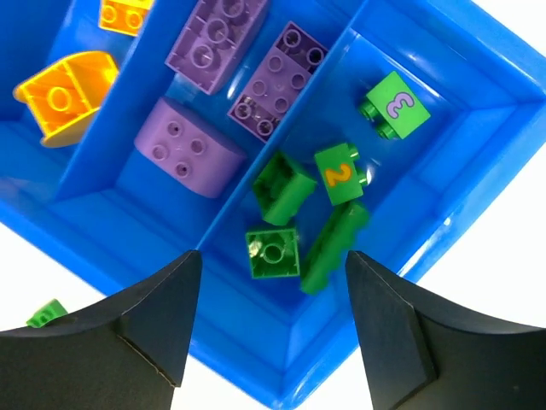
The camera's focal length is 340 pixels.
the spot at pixel column 253, row 125 further than 10 in from cam
(Y/N)
N.
Quick one: depth of the spot at pixel column 71, row 144? Reply in plain English.
Approximately 9.1 in.
Estimate the distance from the camera to the spot at pixel column 395, row 326. Reply in plain English.
I'd estimate 3.5 in.
Range to the spot at pixel column 480, row 146? Reply in plain English.
About 6.2 in from the camera.
How far into the scene is the spot at pixel column 397, row 188, counting from the camera? Reply in plain English.
The camera is 8.5 in from the spot at pixel column 397, row 188.
How far from the camera would you say the spot at pixel column 244, row 150 is? Reply in plain English.
I'd estimate 8.6 in.
